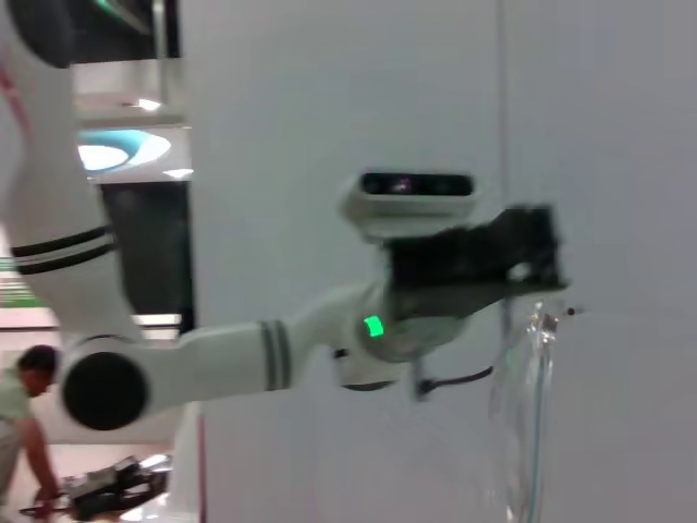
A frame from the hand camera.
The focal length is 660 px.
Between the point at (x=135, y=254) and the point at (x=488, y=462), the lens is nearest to the point at (x=488, y=462).
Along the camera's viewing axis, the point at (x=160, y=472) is 2.65 m out.
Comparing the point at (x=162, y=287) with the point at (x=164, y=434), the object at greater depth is the point at (x=162, y=287).
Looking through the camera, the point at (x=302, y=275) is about 0.78 m away.
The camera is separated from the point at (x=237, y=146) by 0.79 m.
